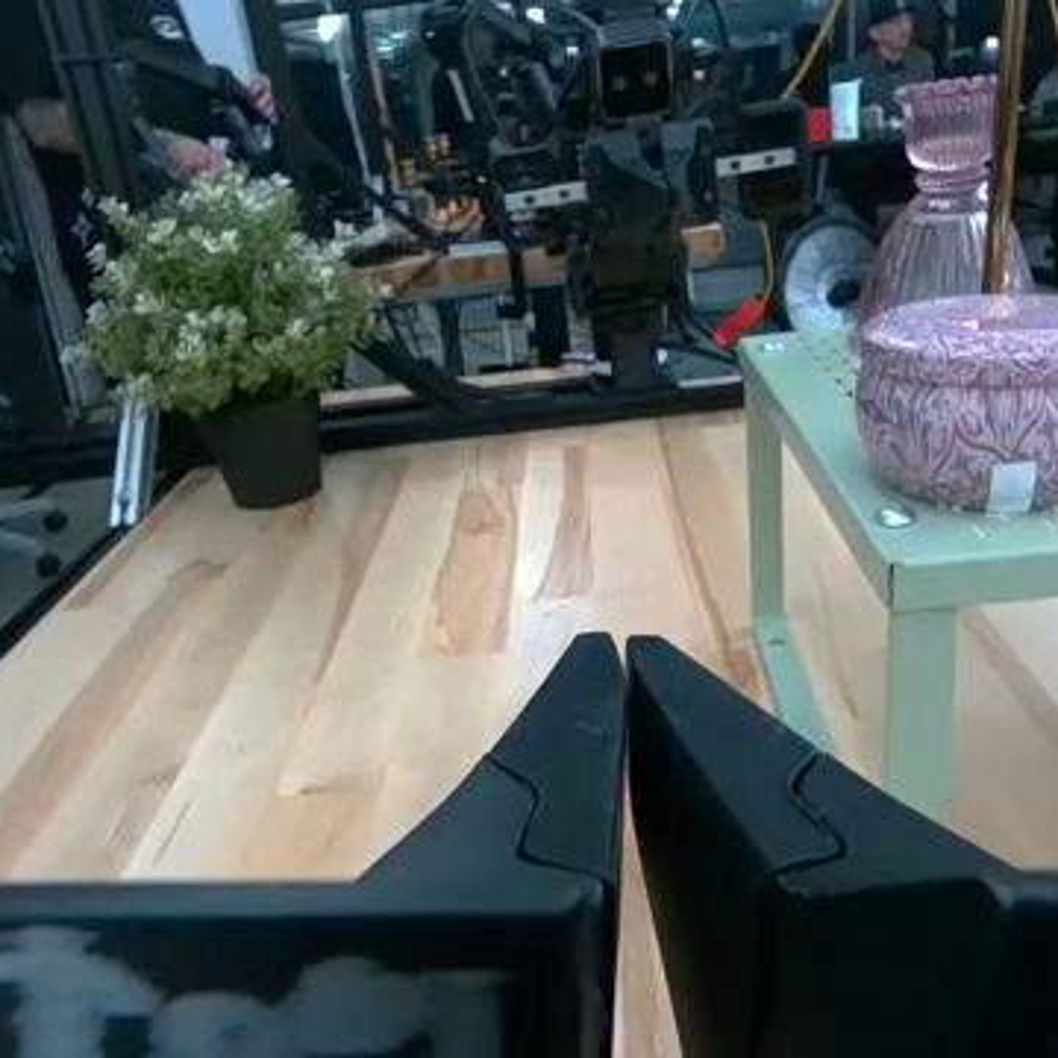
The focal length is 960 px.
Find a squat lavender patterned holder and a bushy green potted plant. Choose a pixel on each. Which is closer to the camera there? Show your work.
Squat lavender patterned holder: pixel (1000, 371), depth ~ 20.3 cm
Bushy green potted plant: pixel (236, 310), depth ~ 56.8 cm
Depths: 20.3 < 56.8
Answer: squat lavender patterned holder
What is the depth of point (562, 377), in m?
0.769
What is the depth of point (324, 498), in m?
0.663
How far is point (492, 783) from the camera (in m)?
0.071
